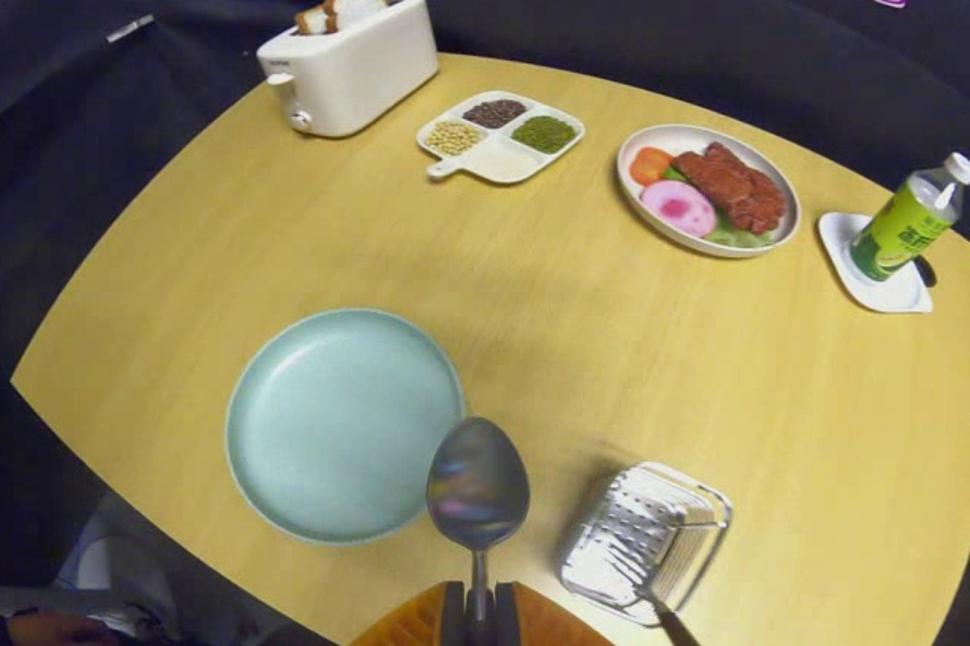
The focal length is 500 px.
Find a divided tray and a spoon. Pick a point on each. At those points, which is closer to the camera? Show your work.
Divided tray: pixel (500, 136), depth ≈ 48.7 cm
Spoon: pixel (477, 486), depth ≈ 15.7 cm
Depths: 15.7 < 48.7
Closer: spoon
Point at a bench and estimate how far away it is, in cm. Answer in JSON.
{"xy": [565, 332], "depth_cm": 41.3}
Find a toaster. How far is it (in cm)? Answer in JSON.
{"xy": [347, 62], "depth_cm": 40.9}
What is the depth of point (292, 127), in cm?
54.4
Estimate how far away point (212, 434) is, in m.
0.406
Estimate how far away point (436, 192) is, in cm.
48.1
